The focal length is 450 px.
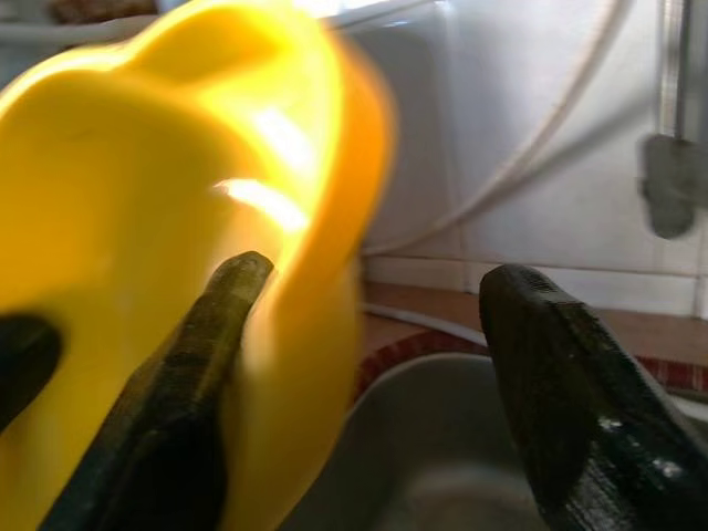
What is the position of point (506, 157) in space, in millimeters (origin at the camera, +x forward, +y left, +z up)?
(380, -133, 88)

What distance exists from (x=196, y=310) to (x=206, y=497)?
0.028 metres

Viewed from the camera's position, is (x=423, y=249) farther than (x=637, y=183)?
Yes

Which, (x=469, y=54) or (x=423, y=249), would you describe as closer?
(x=469, y=54)

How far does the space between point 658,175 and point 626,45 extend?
0.322 ft

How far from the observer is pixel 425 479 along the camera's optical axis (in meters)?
0.417

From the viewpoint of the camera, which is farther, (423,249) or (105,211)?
(423,249)

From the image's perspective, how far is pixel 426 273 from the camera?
0.471 meters

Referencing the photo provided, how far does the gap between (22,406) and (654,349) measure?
0.383 meters

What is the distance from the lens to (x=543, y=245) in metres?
0.393

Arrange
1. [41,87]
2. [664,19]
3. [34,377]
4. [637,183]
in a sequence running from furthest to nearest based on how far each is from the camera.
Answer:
[637,183], [664,19], [34,377], [41,87]

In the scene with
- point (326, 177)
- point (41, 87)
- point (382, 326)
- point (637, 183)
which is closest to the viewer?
point (326, 177)

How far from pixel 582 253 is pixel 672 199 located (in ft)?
0.365

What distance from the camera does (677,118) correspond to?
0.940 feet

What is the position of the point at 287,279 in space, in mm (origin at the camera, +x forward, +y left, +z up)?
(68, 10, -3)

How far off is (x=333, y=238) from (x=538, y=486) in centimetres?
5.1

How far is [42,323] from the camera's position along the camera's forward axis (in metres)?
0.127

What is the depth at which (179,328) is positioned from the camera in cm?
7.1

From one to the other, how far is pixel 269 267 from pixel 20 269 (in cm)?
8.3

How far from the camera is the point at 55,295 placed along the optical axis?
0.130 meters

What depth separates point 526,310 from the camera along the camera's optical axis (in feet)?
0.250

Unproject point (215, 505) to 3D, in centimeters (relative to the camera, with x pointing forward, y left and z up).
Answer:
(6.4, 2.0, -3.5)

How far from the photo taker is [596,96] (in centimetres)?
32.4
